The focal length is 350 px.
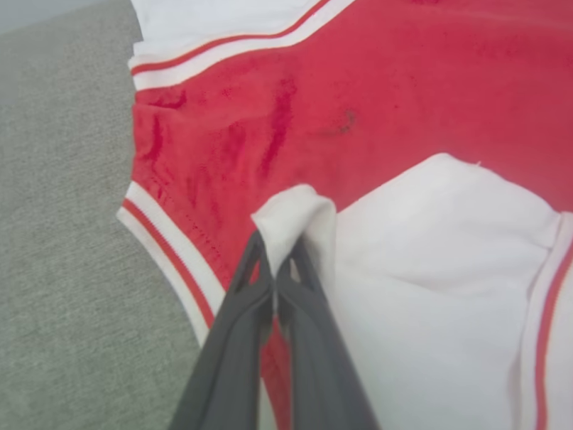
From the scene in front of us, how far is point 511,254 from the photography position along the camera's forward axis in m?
0.131

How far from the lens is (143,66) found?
16.8cm

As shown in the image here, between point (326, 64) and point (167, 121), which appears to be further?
point (326, 64)

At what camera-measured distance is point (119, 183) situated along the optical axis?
158 millimetres

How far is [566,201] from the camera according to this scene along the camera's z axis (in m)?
0.146

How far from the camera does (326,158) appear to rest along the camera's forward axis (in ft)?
0.509

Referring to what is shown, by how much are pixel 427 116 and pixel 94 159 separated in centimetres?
16.2

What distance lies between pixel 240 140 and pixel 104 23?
0.161m

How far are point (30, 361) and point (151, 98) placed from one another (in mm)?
119

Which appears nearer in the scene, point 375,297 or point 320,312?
point 320,312

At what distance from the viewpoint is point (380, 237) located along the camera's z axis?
0.138 m

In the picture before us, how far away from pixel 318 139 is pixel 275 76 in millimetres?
41

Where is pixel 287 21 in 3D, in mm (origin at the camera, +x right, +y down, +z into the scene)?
(1, -109, 194)

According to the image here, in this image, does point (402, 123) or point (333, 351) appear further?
point (402, 123)

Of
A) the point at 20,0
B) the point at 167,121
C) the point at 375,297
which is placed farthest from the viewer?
the point at 20,0

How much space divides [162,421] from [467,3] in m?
0.267

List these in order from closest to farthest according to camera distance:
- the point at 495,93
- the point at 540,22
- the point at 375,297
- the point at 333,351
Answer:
the point at 333,351 < the point at 375,297 < the point at 495,93 < the point at 540,22

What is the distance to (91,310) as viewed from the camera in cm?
13.1

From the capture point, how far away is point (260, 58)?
174 millimetres

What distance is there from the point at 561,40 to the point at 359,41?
12.1 centimetres

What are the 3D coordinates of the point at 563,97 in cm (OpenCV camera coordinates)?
(14.3, -6.1, 17.3)

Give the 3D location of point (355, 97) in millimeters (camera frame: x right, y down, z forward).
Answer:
(35, -59, 173)

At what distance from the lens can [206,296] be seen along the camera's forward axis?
0.129m
